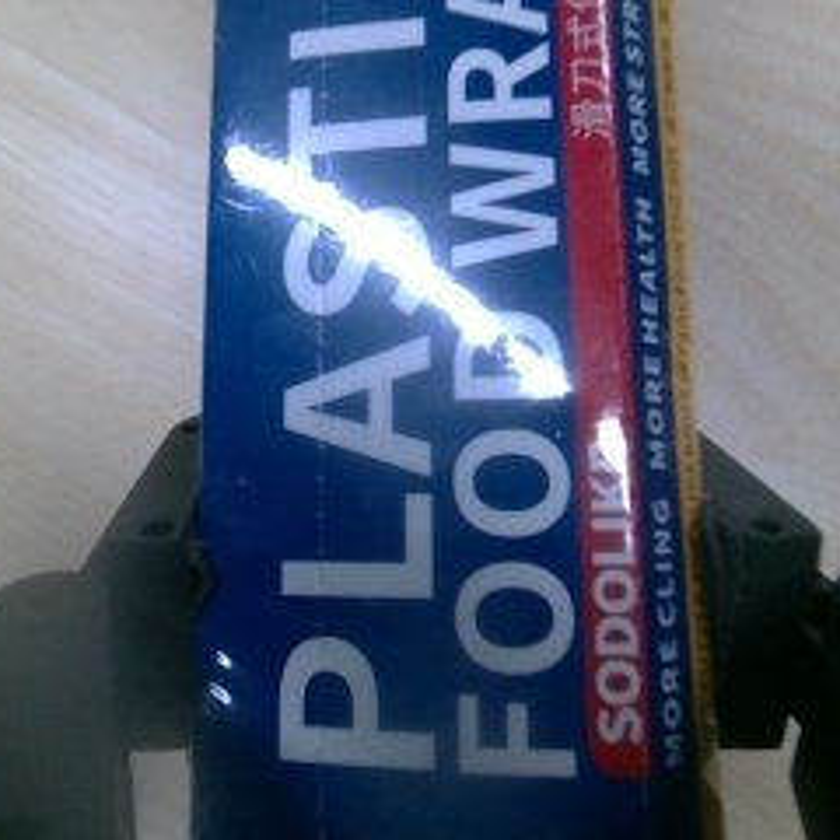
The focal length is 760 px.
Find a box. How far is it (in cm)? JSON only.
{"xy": [453, 656], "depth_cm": 7.0}
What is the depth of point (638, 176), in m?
0.075
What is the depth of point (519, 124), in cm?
7.7
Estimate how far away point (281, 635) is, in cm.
7.3
